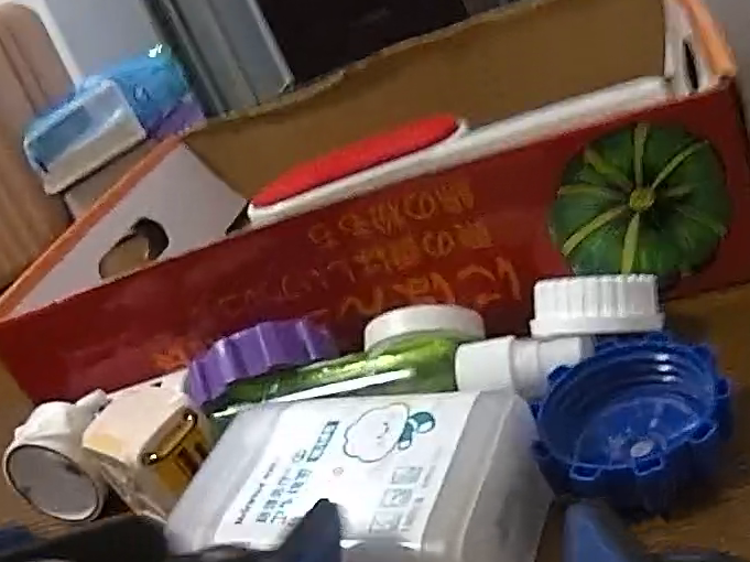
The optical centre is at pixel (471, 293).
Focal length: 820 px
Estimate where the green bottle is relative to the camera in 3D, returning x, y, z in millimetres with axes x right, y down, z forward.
(-28, 14, 247)
